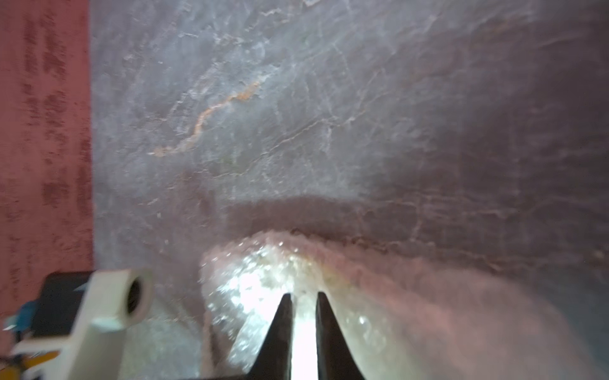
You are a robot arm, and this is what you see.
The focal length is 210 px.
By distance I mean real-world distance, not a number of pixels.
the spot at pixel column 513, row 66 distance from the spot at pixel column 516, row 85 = 7 mm
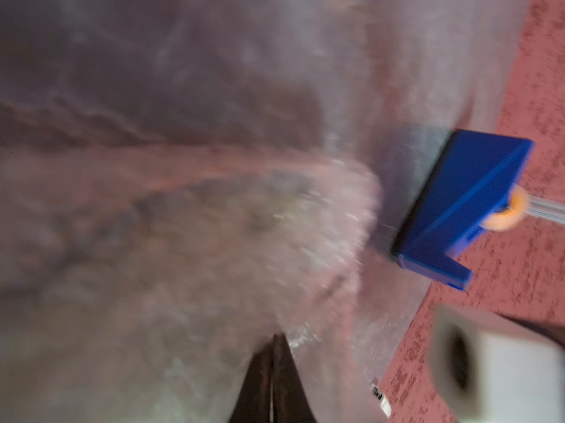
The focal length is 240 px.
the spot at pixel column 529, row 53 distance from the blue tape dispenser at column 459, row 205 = 355 mm
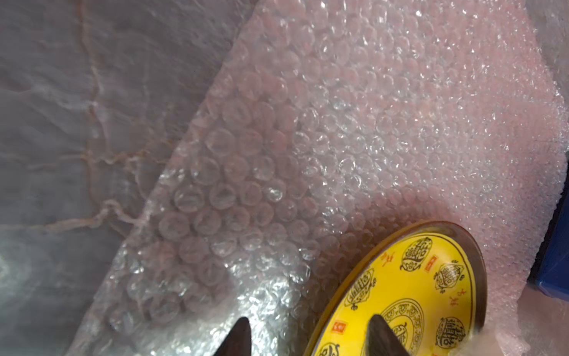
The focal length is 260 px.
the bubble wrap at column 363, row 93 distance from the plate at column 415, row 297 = 123 mm
